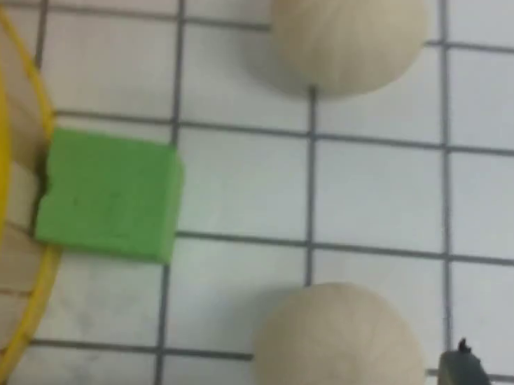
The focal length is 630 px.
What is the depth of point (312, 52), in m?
0.21
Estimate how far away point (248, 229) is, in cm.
22.9
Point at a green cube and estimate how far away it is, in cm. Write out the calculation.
Position in the image: (109, 204)
Edge pixels: (101, 251), (121, 139)
Size in the image = sqrt((121 - 101)**2 + (251 - 139)**2) = 114 px
Physical size ~ 3.6 cm
Distance from the camera = focal length * physical size / size in the image = 630 * 3.6 / 114 = 19.9 cm
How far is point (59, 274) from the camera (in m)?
0.22
